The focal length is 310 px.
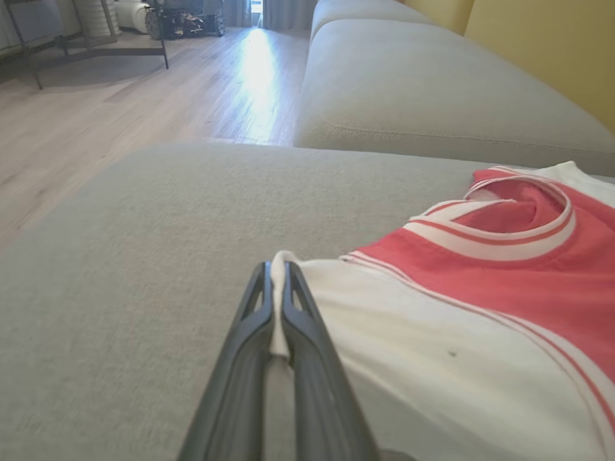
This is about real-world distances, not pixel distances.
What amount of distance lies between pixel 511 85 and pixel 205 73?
1.69 m

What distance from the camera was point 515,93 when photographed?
2.068ft

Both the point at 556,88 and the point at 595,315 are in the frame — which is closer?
the point at 595,315

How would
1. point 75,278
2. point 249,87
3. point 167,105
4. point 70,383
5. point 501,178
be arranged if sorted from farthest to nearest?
point 249,87 > point 167,105 > point 501,178 > point 75,278 > point 70,383

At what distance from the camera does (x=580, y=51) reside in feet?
2.37

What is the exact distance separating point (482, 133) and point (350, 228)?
39.9cm

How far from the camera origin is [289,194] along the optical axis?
0.934ft

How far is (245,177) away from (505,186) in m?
0.23

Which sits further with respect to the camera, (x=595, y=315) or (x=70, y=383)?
(x=595, y=315)

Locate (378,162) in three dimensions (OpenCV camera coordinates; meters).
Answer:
(0.075, -0.073, 0.351)

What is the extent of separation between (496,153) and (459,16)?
1190 millimetres

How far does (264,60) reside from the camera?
7.081 feet

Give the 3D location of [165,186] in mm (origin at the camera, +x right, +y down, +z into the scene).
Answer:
(-137, -43, 293)

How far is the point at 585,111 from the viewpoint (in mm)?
691

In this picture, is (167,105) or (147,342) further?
(167,105)

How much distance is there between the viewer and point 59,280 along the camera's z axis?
0.649ft

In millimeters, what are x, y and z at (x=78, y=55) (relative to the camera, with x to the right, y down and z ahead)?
(-1475, -1142, 1882)

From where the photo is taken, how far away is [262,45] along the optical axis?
2.49 meters

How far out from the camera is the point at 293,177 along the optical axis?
1.025ft

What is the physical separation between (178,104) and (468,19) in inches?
50.92

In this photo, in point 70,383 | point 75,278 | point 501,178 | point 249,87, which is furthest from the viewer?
point 249,87

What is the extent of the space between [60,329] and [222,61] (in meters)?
2.29

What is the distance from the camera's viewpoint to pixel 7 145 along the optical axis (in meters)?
1.06
